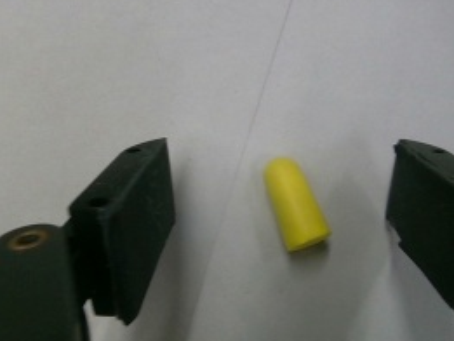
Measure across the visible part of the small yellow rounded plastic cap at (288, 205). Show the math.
Physical size: about 1.1 cm
Edges: (273, 211), (315, 197)
Size in pixels = sqrt((315 - 273)^2 + (211 - 197)^2) = 44 px
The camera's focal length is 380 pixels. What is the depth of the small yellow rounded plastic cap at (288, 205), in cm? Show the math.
Distance from the camera = focal length * physical size / size in pixels = 380 * 1.1 / 44 = 9.5 cm
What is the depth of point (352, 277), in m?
0.10
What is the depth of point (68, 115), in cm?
11.0
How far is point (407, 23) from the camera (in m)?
0.13
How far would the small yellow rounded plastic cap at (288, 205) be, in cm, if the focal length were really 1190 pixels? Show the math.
Distance from the camera = focal length * physical size / size in pixels = 1190 * 1.1 / 44 = 29.8 cm
